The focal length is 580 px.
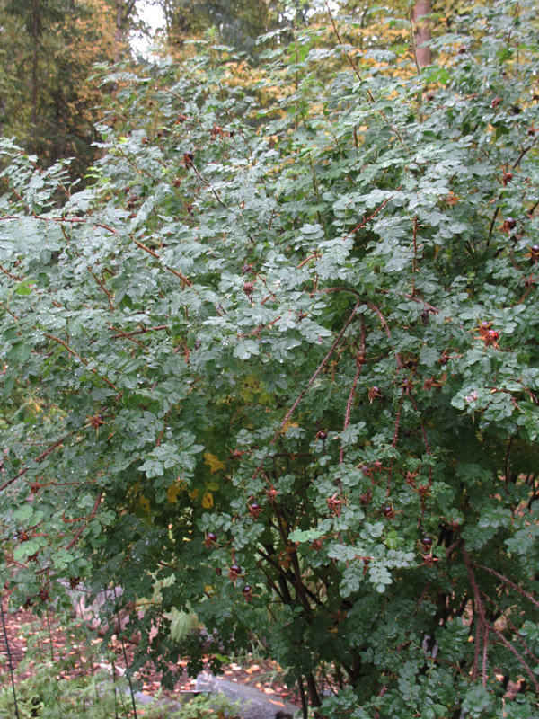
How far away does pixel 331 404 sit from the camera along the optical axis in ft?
6.34

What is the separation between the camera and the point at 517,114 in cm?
208

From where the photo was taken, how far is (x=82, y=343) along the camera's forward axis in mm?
1754

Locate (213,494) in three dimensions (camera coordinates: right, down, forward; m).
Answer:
(-0.21, 0.51, 2.19)

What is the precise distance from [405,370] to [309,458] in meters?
0.63

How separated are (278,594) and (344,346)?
1.41m

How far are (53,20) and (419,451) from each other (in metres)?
12.0

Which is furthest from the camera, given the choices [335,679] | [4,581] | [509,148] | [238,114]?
[238,114]

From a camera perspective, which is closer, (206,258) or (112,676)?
(206,258)

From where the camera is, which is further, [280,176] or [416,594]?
[280,176]

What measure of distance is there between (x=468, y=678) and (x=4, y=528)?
1.42m

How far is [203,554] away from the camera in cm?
203

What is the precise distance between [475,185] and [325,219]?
57 cm

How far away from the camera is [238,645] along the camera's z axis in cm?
230

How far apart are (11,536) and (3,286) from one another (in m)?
0.72

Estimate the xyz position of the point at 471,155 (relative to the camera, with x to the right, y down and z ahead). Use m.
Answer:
(0.78, -0.79, 2.25)

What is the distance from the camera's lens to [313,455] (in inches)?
81.7

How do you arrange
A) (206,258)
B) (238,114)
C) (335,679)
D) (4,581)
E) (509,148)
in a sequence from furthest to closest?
(238,114) > (335,679) > (509,148) > (206,258) > (4,581)

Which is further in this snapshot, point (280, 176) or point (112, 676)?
point (112, 676)

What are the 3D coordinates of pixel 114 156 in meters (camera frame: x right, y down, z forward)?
(-0.72, -0.95, 2.72)

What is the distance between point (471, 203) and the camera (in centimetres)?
203

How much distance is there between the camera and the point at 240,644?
2291mm

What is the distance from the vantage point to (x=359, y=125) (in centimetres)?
233
